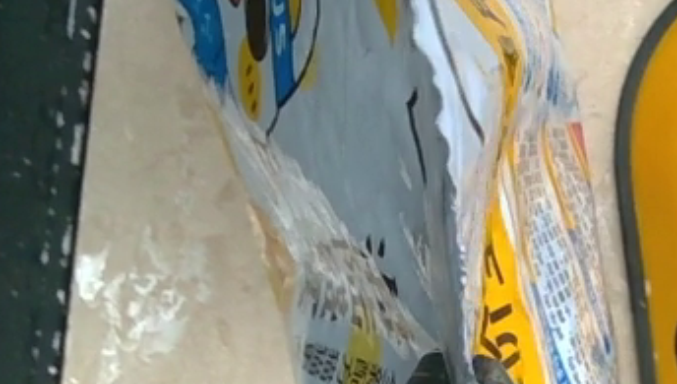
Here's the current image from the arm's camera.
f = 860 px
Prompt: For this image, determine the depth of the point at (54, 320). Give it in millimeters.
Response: It's 401 mm away.

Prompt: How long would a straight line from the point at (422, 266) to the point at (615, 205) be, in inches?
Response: Estimated: 12.2 in.

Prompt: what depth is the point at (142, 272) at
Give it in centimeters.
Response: The depth is 40.7 cm.

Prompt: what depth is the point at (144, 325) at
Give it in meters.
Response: That's 0.406 m.

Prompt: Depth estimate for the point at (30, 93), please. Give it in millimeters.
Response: Around 403 mm.

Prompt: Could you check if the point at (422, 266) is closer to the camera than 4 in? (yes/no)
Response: no

